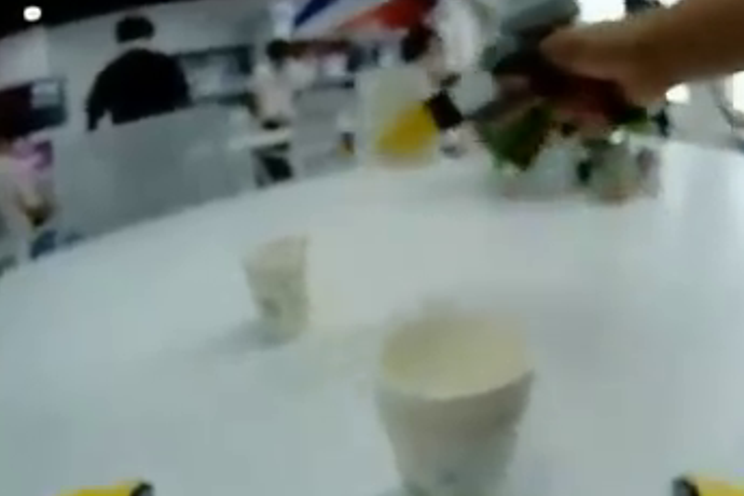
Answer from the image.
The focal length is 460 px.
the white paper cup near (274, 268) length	10 centimetres
